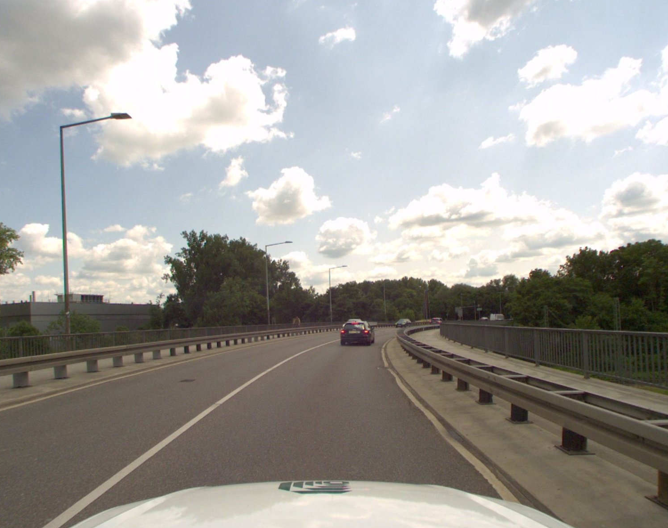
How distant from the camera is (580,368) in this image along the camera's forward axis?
934 centimetres

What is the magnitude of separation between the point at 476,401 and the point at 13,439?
6.84m

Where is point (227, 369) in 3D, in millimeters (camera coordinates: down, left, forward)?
(3170, 3267, 12659)

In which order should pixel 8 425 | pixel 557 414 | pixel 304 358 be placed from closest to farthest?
pixel 557 414, pixel 8 425, pixel 304 358

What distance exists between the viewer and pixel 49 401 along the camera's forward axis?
25.2 feet

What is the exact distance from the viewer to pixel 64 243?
15.1 metres

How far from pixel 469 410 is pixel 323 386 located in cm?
374

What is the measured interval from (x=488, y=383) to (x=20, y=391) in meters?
8.86

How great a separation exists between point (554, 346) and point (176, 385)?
8.99m

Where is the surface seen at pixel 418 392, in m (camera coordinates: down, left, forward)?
(2.58, -1.70, 8.64)

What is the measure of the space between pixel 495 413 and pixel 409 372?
5385mm

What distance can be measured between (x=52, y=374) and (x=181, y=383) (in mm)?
4112

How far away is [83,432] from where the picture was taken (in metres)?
5.41

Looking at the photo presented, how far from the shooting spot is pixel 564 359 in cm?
1011

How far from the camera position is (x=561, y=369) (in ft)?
34.5

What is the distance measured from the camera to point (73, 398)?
809 cm

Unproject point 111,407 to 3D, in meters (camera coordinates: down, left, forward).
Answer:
(2.47, 3.89, 7.08)

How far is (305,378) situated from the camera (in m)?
11.1

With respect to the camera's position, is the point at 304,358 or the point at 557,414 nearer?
the point at 557,414

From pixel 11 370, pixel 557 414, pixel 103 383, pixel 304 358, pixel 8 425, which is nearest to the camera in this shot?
pixel 557 414

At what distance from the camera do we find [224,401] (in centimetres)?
756

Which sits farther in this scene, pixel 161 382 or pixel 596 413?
pixel 161 382

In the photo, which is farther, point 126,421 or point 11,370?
point 11,370
